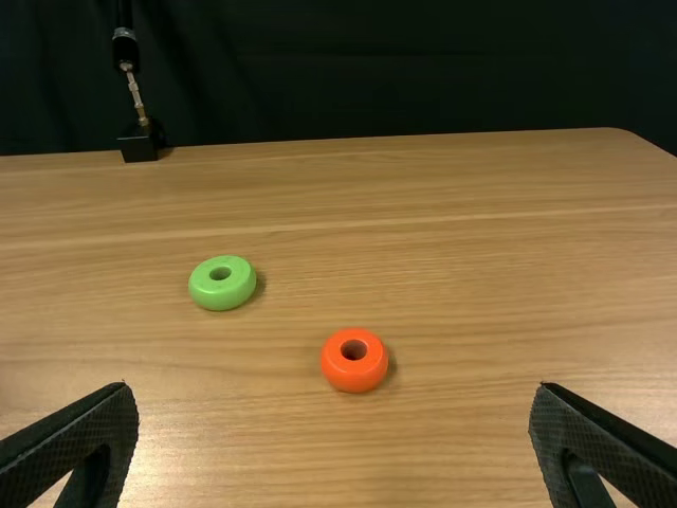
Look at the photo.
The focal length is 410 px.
### Next: the point at <554, 37> or the point at <536, 417>, which is closer to the camera?
the point at <536, 417>

### distance camera the point at <545, 251>
Use centimeters. Round it.
37 cm

### Quick one: depth of the point at <357, 384> in centimeters? Round it.
25 cm

### Could you check if the point at <643, 471> is closer to the camera than 3 cm?
no

### Which has more distance from the camera: the point at <638, 147> or the point at <295, 386>?
the point at <638, 147>

### What is the true 3D distance from the point at <638, 147> to the point at <357, 384> in centimeters? Round it.
55 cm

